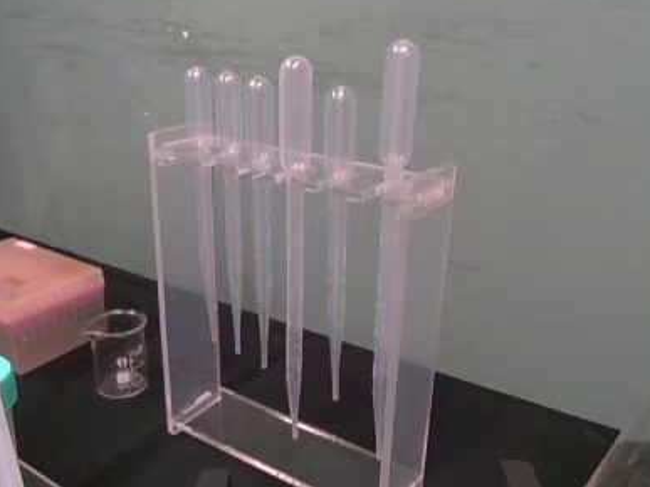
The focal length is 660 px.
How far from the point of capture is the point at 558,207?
0.654m

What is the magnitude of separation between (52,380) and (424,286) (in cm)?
29.7

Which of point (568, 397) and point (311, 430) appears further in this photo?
point (568, 397)

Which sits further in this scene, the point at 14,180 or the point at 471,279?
the point at 14,180

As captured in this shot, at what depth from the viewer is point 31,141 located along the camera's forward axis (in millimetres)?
1096

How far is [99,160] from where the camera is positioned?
101.6cm

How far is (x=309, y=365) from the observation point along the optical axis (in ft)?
1.610

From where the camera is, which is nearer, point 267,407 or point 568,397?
point 267,407

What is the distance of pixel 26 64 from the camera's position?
1039 mm

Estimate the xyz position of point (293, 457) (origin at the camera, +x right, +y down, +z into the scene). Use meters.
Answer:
(-0.019, 0.126, 0.386)

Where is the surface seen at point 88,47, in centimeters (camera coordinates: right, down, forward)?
(-34.1, -28.1, 95.4)

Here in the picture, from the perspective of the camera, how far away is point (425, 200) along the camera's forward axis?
0.288 m

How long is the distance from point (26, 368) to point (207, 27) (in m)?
0.513

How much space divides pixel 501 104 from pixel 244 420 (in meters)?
0.416

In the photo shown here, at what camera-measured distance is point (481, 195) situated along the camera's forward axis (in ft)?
2.294

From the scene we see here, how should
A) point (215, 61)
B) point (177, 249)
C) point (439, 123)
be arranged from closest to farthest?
1. point (177, 249)
2. point (439, 123)
3. point (215, 61)

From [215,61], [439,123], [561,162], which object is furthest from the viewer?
[215,61]

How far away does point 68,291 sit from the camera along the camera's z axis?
48.8 centimetres

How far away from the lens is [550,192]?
65.5 centimetres

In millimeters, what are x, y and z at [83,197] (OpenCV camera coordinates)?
(-390, -74, 1068)

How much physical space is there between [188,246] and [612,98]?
425 millimetres

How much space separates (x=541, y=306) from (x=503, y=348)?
2.79 inches

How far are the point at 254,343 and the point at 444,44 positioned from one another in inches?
14.42
